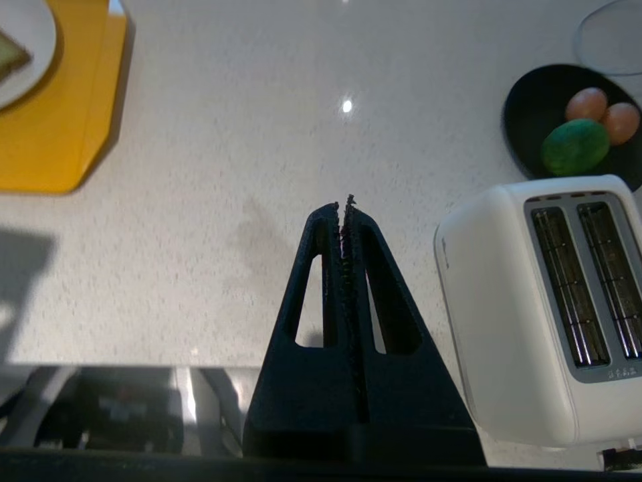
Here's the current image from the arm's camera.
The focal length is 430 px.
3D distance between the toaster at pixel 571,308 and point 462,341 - 12.6 centimeters
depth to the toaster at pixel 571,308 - 35.9 centimeters
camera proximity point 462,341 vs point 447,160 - Point 462,341
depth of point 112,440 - 41.7 centimeters
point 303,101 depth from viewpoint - 55.9 centimeters
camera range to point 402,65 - 59.5 centimeters
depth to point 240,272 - 48.4 centimeters
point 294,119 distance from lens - 54.9 centimeters
